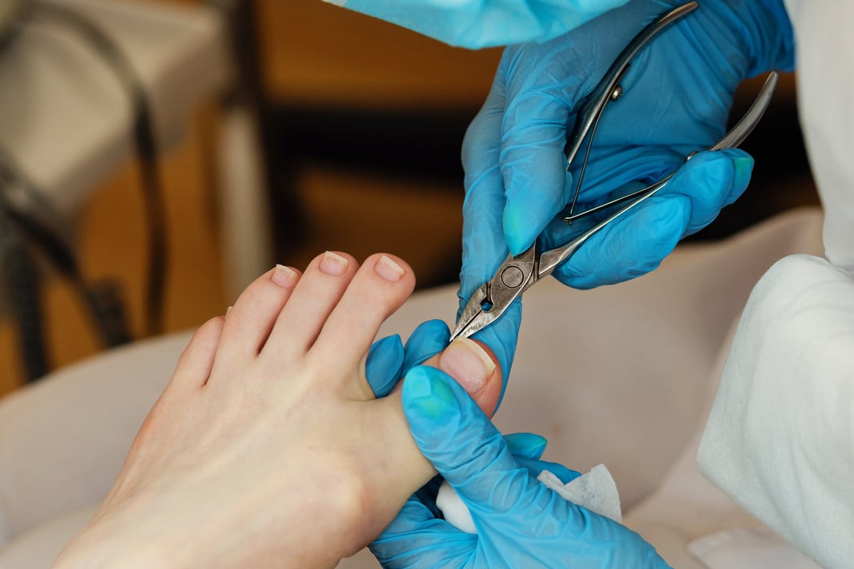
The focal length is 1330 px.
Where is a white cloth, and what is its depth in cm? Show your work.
Pixel: (572, 491)
Opposite edges: (437, 507), (616, 490)
Size in the image = √((616 − 437)² + (507 − 490)²) = 180 px
Real size ≈ 5.2 cm
Depth = focal length × real size ÷ size in the image = 1330 × 5.2 ÷ 180 = 38.4 cm
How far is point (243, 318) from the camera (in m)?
0.431
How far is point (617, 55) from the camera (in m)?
0.427
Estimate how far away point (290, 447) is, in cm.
39.5
